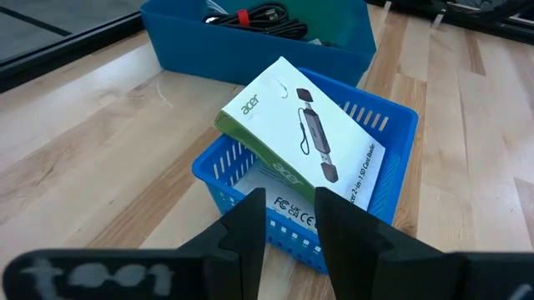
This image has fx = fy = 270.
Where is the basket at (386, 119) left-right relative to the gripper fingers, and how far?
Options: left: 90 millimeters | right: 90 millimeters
right: 90 millimeters

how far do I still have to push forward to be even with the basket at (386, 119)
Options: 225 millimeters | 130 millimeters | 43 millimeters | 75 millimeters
130 millimeters

